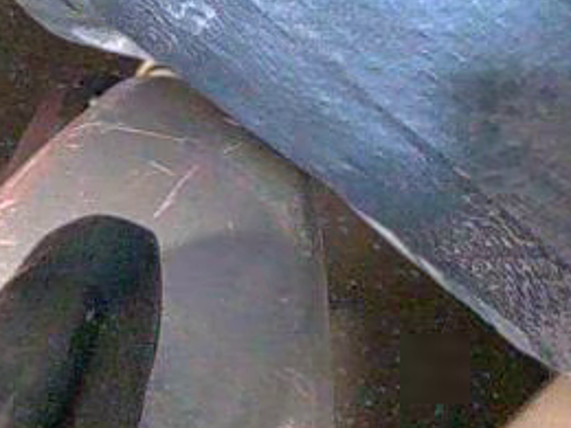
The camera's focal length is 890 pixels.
Q1. Which one is more in the foreground, point <5, 426> or point <152, 350>?
A1. Point <5, 426>.

Q2. Find the depth of point <231, 88>.
A2. About 16.3cm.

Q3. Now determine: point <141, 181> or point <510, 115>, which is farther from the camera?
A3. Point <141, 181>.

Q4. How far from the camera would you say point <348, 7> is?
A4. About 10.0cm.

Q5. What depth does the camera see point <517, 404> at?
A5. About 63.3cm.

Q6. How far is point <5, 426> to point <152, 350>?
A6. About 3.6cm.

Q7. Point <510, 115> to point <141, 181>, how far?
A7. About 8.4cm.

Q8. For the log: distance between point <517, 404> and point <348, 7>?
A8. About 57.6cm.

